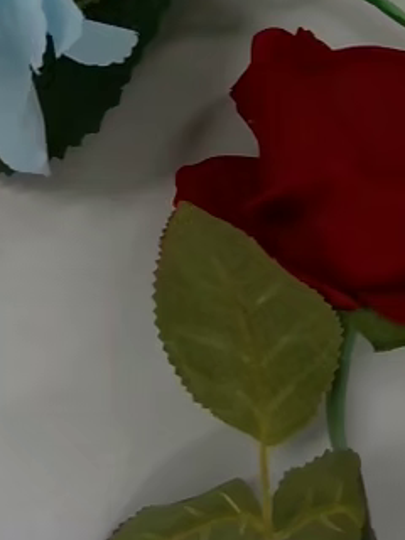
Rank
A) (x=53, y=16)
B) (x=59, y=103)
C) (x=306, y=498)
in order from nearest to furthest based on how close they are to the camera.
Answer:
(x=53, y=16)
(x=59, y=103)
(x=306, y=498)

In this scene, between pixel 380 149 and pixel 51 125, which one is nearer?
pixel 380 149

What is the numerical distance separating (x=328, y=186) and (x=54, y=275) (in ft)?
0.299

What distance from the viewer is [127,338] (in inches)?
7.68

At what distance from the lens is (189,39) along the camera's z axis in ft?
0.637

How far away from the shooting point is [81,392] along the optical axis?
7.66 inches

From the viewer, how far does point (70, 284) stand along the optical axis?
7.62 inches

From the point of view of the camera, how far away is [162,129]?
0.637ft

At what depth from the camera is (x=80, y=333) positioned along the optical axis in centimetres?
19.4

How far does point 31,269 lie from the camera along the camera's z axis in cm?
19.3

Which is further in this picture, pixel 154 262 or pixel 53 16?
pixel 154 262

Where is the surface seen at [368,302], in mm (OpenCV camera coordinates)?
(36, 7, 146)

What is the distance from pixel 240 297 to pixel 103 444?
0.226 feet

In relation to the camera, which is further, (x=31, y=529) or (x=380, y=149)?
(x=31, y=529)

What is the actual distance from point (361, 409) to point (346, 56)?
10.7 centimetres

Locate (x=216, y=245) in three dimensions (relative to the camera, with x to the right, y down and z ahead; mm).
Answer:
(3, -6, 153)

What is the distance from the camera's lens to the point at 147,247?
195 mm

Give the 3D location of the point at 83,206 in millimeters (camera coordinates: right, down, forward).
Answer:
(-35, -19, 193)

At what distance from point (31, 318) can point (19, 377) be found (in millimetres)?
17

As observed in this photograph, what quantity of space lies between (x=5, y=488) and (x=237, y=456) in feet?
0.218

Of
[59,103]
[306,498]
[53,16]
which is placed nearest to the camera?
[53,16]

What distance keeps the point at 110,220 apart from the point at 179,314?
46 millimetres

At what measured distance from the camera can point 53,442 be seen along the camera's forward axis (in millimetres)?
194
